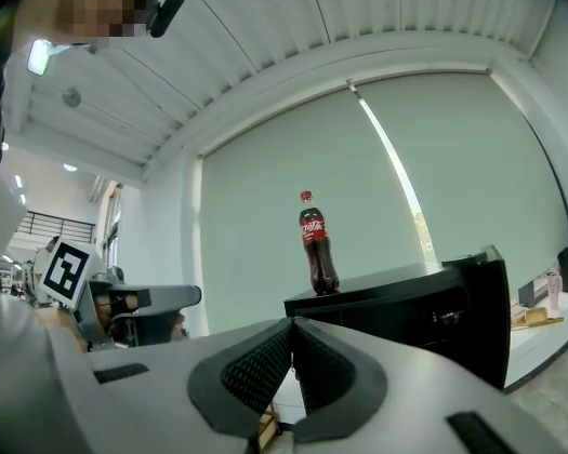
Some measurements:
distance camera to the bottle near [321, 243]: 34.2 cm
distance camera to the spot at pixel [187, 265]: 132.1 cm
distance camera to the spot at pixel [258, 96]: 133.4 cm
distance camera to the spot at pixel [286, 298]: 104.4 cm
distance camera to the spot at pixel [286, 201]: 119.5 cm
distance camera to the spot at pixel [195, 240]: 146.3 cm
